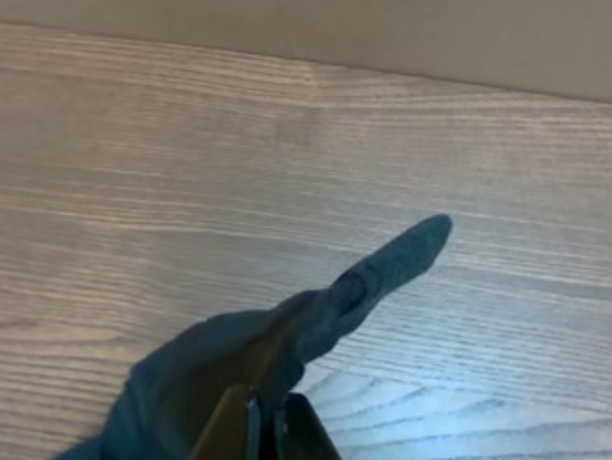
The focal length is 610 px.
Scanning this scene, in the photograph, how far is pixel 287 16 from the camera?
18.63 inches

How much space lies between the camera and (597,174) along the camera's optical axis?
0.502 metres

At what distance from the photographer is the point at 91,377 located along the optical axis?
1.384ft

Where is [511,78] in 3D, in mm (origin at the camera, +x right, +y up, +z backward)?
(170, 126, -513)

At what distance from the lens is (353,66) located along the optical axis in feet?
1.718

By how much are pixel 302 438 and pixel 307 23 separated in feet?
1.458

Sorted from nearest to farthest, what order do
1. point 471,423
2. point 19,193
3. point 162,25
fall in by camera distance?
point 471,423, point 19,193, point 162,25

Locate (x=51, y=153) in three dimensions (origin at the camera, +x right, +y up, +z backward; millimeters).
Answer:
(-205, 62, -480)

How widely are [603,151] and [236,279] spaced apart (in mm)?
316

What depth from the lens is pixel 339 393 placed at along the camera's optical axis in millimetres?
429

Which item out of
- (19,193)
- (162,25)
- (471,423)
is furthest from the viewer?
(162,25)

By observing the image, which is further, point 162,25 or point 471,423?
point 162,25

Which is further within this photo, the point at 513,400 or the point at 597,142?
the point at 597,142

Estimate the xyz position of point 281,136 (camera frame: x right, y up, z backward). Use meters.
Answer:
(-0.021, 0.076, -0.498)

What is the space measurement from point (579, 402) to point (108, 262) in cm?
34.9

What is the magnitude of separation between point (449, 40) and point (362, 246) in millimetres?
174

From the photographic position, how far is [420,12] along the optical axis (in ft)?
1.485

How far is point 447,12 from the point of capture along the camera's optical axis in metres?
0.450

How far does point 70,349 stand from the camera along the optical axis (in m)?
0.428

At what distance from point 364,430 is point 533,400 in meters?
0.120

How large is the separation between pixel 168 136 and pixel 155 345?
0.169 meters

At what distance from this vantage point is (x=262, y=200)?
18.77 inches
